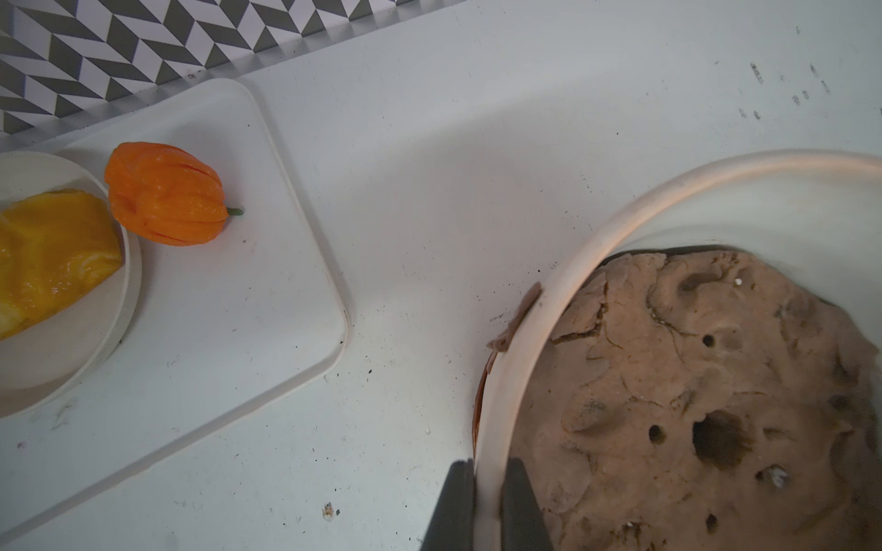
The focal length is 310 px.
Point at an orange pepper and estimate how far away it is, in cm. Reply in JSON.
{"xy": [167, 196], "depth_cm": 20.5}
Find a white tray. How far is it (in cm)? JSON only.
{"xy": [268, 287], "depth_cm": 24.3}
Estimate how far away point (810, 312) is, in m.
0.128
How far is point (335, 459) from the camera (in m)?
0.222
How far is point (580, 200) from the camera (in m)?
0.248
